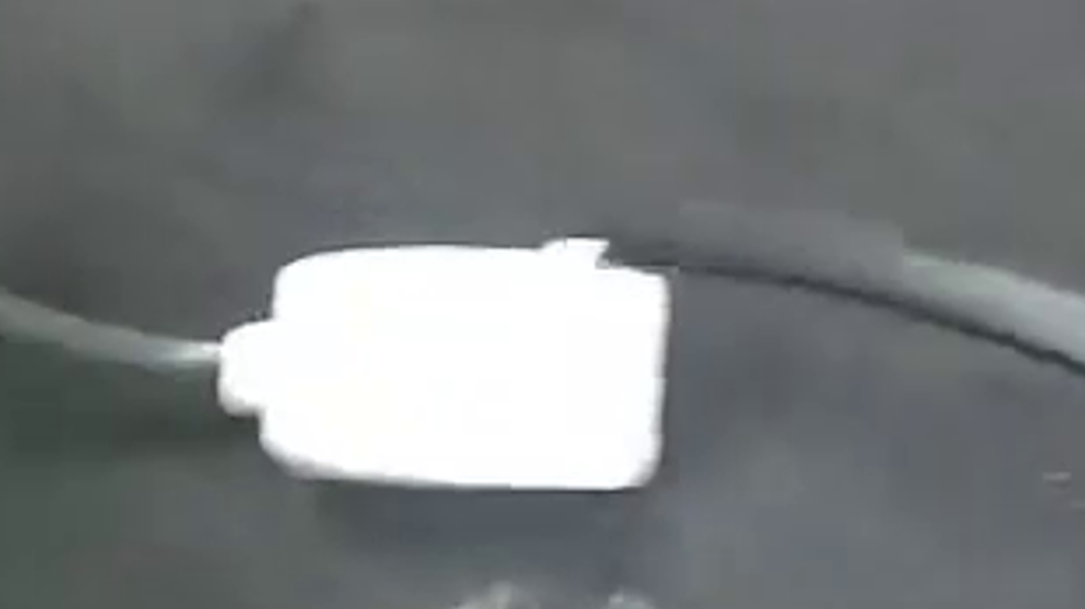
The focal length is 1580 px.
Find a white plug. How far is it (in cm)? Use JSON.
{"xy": [404, 365], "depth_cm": 20.8}
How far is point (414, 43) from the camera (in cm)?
23.3
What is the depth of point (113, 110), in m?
0.232
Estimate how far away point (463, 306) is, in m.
0.209
